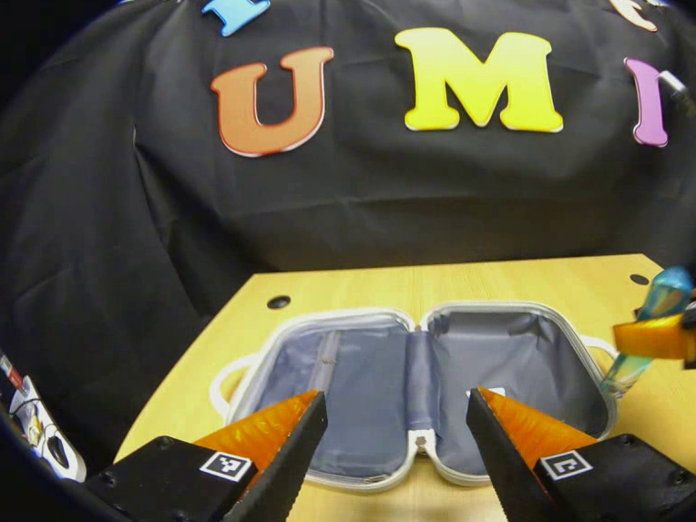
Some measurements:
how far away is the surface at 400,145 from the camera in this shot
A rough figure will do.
approximately 53cm
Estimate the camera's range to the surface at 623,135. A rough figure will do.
approximately 37cm
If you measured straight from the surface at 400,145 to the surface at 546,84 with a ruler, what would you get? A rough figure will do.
approximately 36cm
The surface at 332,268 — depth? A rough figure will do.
approximately 69cm
